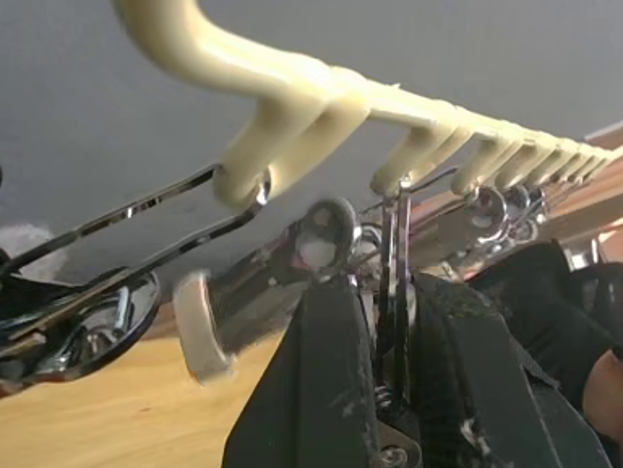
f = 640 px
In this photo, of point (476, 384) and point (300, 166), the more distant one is point (300, 166).
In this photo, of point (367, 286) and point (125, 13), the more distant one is point (367, 286).
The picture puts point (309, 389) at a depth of 7 cm.
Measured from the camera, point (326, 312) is 8 cm away.
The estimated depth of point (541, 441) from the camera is 6 cm.
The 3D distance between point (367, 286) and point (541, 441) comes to 4 cm.
